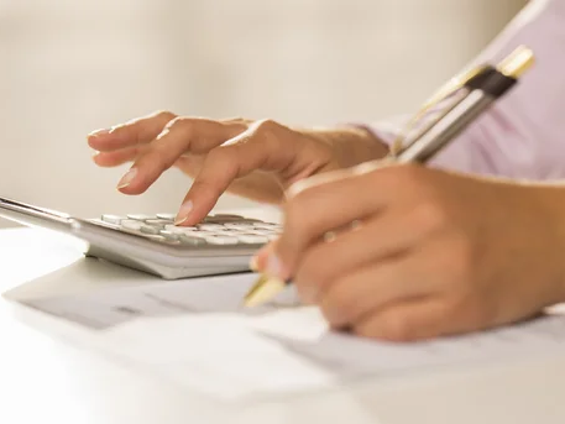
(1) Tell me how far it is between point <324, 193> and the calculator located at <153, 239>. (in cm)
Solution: 14.3
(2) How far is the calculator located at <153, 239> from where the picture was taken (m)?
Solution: 0.610
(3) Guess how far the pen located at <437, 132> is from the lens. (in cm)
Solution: 51.6
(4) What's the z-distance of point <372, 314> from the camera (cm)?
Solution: 48.8
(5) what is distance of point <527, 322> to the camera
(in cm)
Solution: 51.0
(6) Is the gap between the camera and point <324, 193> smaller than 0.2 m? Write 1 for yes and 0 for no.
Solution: 0
